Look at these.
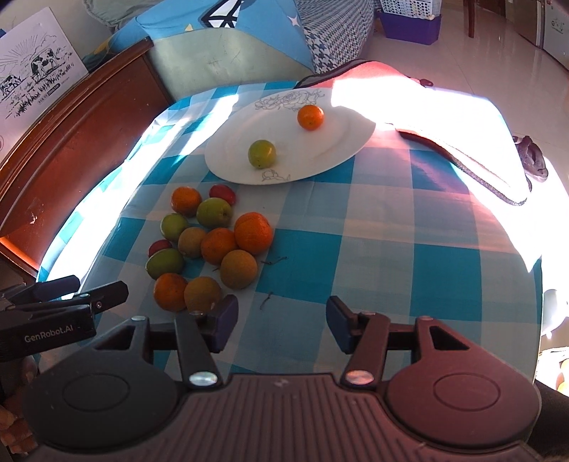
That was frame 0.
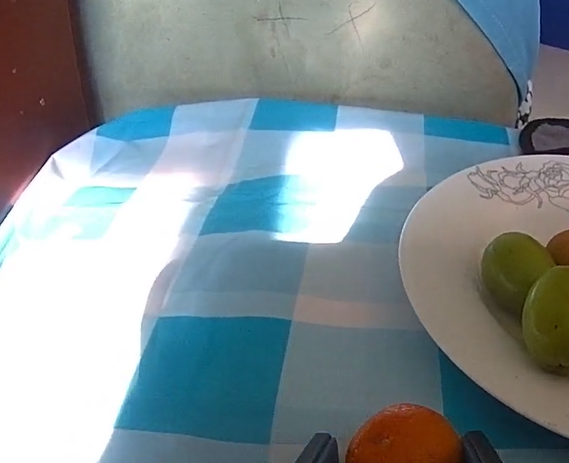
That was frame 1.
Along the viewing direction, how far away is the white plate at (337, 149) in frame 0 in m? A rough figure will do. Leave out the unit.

0.25

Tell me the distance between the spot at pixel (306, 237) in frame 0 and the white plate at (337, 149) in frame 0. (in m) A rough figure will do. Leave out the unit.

0.10

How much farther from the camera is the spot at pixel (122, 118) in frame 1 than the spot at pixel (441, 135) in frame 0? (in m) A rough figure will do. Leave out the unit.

0.17

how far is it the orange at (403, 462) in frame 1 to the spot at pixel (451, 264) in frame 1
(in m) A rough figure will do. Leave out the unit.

0.11

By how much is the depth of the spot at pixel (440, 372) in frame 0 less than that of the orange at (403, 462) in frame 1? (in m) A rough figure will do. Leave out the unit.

0.07

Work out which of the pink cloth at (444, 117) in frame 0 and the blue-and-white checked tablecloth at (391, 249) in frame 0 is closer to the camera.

blue-and-white checked tablecloth

